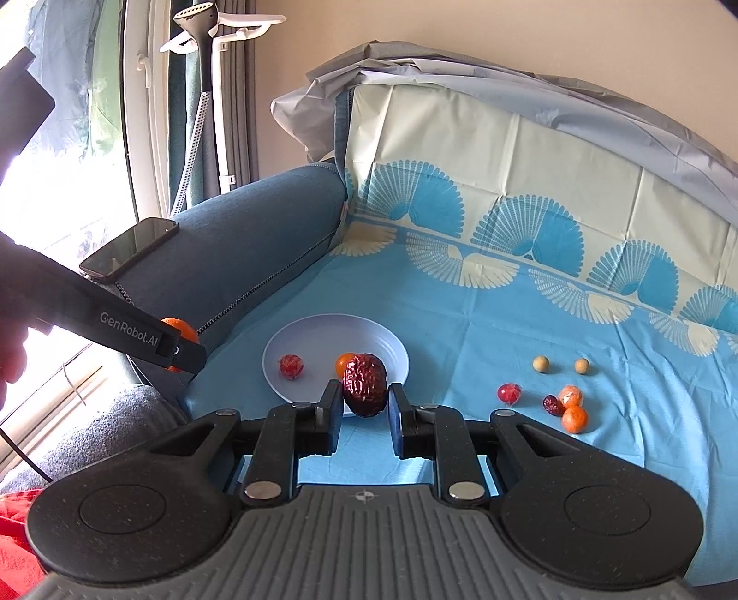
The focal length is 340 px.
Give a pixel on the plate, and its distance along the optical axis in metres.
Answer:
[300,344], 0.504 metres

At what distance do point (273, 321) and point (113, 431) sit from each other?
1.027ft

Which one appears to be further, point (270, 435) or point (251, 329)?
point (251, 329)

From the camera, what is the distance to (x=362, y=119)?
768 mm

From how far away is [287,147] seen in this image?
1.08 metres

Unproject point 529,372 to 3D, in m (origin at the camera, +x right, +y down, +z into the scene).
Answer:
(0.254, 0.098, 0.492)

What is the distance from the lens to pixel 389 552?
0.04 metres

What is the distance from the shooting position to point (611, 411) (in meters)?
0.41

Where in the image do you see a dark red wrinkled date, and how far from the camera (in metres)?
[365, 384], 0.135 metres

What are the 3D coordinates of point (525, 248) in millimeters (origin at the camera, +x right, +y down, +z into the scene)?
(368, -143, 737)

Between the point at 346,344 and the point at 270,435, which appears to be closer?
the point at 270,435

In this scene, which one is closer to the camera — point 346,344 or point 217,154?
point 346,344

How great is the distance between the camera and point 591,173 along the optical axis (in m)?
0.62

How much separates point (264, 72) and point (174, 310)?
99.1 cm

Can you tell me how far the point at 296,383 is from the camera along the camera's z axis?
44.5cm

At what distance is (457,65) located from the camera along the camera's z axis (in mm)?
638

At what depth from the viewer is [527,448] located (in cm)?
7.1

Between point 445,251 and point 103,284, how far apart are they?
68.9 cm

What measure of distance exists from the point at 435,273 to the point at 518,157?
33.1 cm
